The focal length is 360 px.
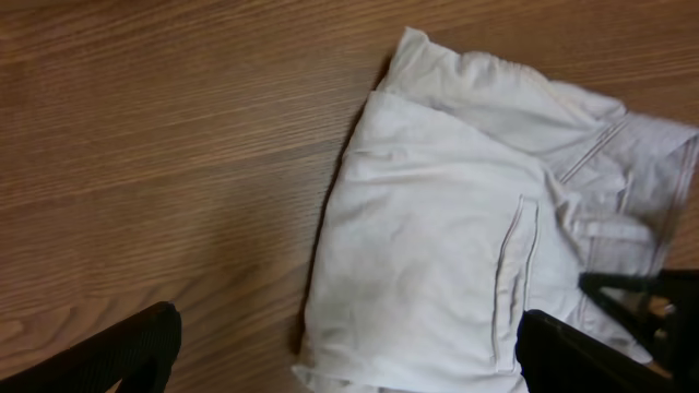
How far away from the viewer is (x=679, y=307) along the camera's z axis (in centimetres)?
24.1

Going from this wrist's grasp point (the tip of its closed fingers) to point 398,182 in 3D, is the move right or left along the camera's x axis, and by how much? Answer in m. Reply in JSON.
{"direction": "right", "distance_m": 0.041}

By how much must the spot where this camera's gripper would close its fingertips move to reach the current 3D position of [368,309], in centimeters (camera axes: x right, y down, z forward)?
(1.5, 5.8, 19.7)

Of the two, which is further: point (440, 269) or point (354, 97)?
point (354, 97)

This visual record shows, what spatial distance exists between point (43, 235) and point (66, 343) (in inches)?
3.51

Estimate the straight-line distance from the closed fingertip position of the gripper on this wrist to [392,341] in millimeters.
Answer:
213

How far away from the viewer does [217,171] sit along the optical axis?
12.18 inches

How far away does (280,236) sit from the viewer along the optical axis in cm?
31.1

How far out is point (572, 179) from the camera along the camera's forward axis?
13.32 inches

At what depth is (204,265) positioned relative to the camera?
0.30 meters

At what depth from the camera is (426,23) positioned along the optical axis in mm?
349

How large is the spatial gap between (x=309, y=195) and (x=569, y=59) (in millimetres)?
304

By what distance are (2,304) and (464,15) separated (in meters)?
0.48

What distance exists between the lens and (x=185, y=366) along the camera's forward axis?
291 mm

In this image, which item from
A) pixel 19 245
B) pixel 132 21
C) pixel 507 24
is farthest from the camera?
pixel 507 24

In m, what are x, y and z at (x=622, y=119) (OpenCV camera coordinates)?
(0.265, -0.077, 0.344)

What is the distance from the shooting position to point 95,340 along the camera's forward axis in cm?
7.0

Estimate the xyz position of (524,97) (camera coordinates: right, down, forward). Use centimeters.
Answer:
(15.5, -9.0, 31.6)

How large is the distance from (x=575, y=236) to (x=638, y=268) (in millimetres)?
71

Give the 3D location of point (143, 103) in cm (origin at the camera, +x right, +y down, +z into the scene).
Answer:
(-18.1, -8.3, 30.7)

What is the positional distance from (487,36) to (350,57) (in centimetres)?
14.4

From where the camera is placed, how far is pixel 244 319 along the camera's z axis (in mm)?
300

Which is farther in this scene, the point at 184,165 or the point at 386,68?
the point at 386,68

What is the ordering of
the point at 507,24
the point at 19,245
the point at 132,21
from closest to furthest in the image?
1. the point at 19,245
2. the point at 132,21
3. the point at 507,24

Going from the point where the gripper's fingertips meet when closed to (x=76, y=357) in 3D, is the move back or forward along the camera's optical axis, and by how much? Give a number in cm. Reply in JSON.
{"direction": "back", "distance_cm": 3.2}

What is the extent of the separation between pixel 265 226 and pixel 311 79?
0.14 meters
